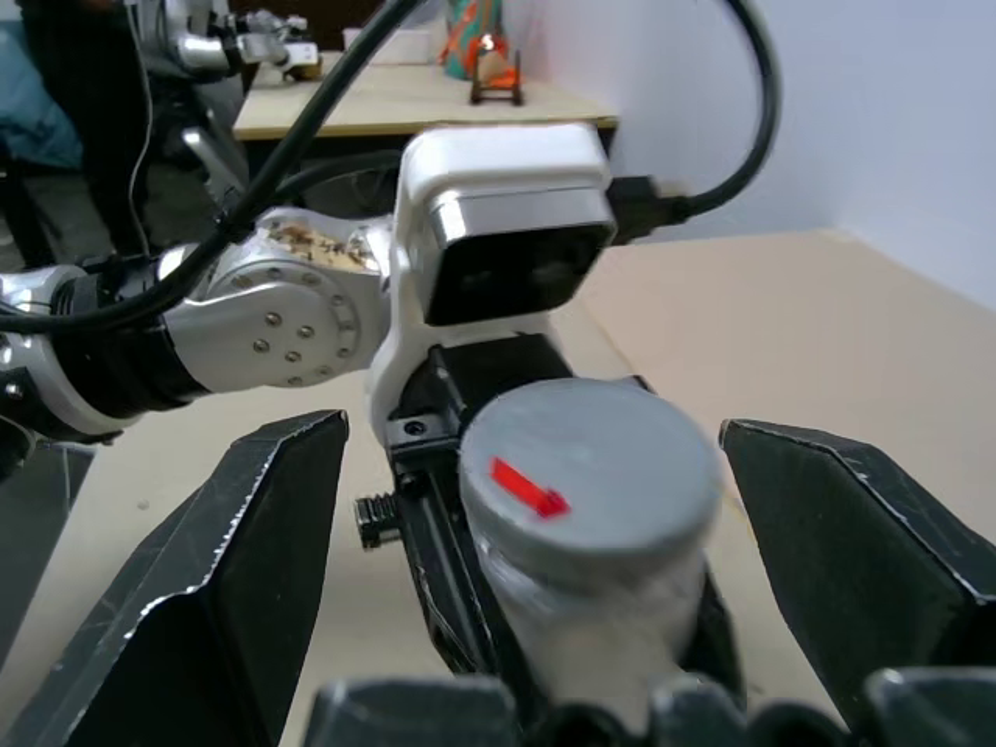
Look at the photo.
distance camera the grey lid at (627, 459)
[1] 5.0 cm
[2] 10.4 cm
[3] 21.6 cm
2
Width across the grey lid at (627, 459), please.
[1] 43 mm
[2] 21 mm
1
